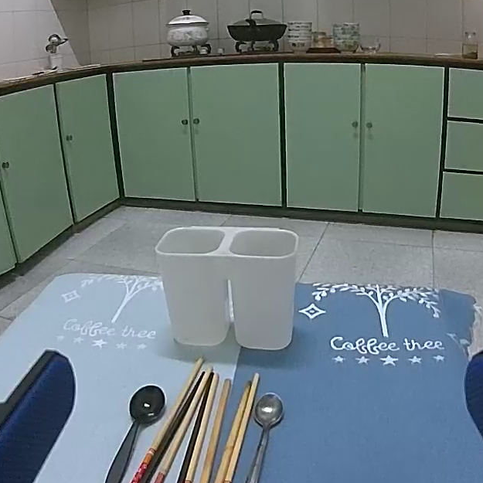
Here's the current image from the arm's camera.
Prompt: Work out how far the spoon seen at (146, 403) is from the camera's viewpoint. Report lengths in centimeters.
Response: 43.5 centimeters

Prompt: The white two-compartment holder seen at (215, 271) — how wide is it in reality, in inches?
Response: 5.6 inches

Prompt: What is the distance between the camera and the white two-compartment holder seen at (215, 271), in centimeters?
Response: 50.2 centimeters

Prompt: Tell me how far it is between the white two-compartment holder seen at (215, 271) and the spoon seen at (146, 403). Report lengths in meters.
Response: 0.157 meters

